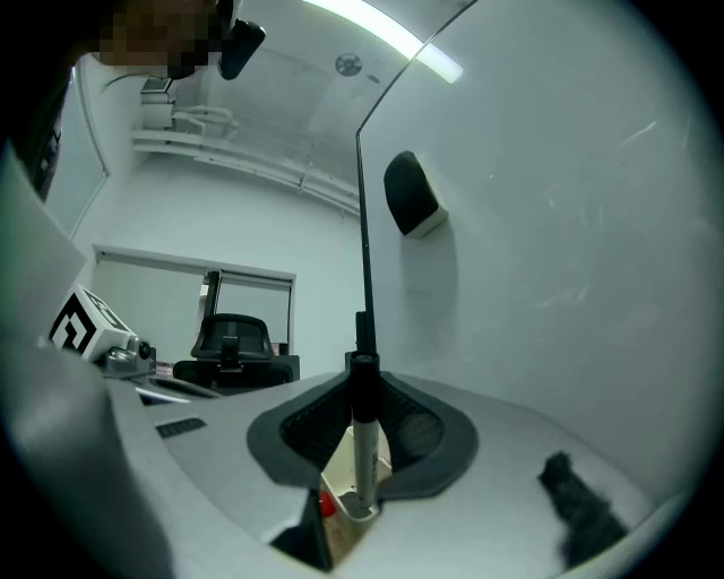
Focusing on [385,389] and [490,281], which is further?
[490,281]

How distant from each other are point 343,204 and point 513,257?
2324 millimetres

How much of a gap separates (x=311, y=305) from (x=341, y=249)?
827 millimetres

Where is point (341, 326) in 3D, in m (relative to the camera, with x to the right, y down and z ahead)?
(-0.263, 0.404, 1.848)

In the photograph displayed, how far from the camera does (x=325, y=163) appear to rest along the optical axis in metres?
2.100

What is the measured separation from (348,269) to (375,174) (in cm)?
182.0

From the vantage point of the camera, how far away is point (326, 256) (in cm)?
197.1

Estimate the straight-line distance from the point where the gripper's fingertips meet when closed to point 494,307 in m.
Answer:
0.114

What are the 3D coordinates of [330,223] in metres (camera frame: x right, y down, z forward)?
(-0.445, -0.869, 2.127)

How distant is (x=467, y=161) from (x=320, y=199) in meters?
2.377

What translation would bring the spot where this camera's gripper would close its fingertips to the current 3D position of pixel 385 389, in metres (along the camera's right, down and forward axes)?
(0.019, 0.006, -0.014)

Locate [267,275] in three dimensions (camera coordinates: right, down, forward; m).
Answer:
(-1.007, -0.149, 1.625)

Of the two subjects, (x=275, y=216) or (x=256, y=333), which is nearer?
(x=256, y=333)

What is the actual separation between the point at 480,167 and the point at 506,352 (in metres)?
0.163

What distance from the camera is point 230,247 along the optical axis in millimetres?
1371

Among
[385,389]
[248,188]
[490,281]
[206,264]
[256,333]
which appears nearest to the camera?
[385,389]

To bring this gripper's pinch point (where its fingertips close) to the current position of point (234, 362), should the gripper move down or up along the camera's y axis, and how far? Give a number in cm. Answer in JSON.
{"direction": "down", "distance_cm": 22.6}

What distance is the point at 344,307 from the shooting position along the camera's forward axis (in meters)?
1.936

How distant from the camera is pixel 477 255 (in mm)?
128

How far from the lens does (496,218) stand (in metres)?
0.114

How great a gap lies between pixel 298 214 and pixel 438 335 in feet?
7.062

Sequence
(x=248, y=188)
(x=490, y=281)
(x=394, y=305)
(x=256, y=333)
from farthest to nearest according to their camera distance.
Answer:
(x=248, y=188)
(x=256, y=333)
(x=394, y=305)
(x=490, y=281)

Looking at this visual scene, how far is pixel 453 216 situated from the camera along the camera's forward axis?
0.151 meters

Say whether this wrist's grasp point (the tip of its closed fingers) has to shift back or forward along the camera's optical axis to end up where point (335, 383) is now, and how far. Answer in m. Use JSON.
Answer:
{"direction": "back", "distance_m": 0.018}

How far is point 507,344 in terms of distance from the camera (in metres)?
0.101

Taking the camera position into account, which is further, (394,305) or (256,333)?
(256,333)

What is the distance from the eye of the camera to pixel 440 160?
0.538 ft
